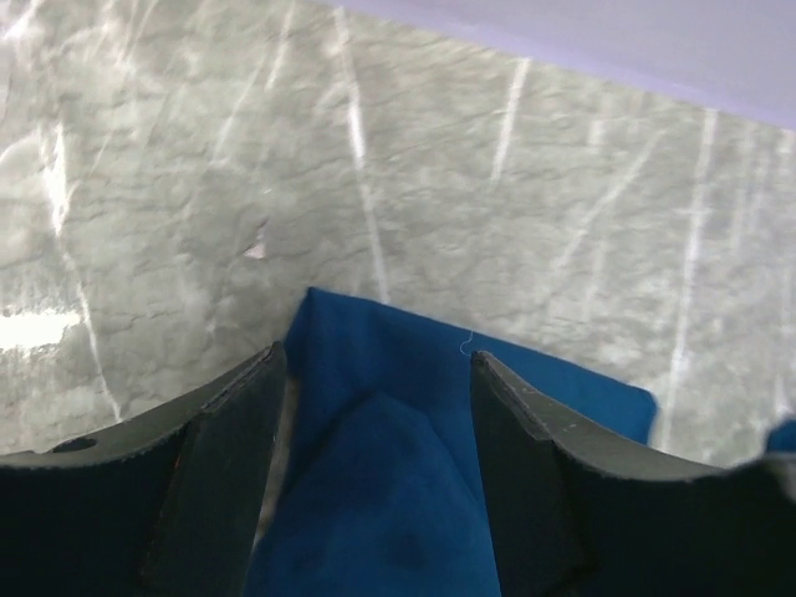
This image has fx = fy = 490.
How far away from the fingertips is the fabric at pixel (379, 516)? Round it. Don't use digits. two inches
